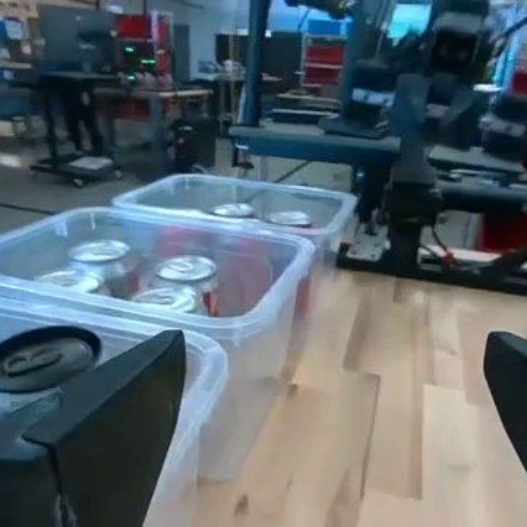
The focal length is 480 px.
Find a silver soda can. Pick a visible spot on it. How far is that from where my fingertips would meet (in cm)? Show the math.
Where the fingertips would meet: pixel (339, 351), depth ≈ 11.0 cm
Silver soda can: pixel (176, 297), depth ≈ 36.8 cm
Forward = object depth - fingertip depth = 36.8 - 11.0 = 25.8 cm
Right of the fingertips ≈ -10.2 cm
Down from the fingertips ≈ 0.4 cm
Straight-line distance = sqrt(forward^2 + right^2 + down^2) = sqrt(25.8^2 + (-10.2)^2 + 0.4^2) = 27.7 cm
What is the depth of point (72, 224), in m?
0.463
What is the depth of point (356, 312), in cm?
63.4
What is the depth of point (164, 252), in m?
0.481
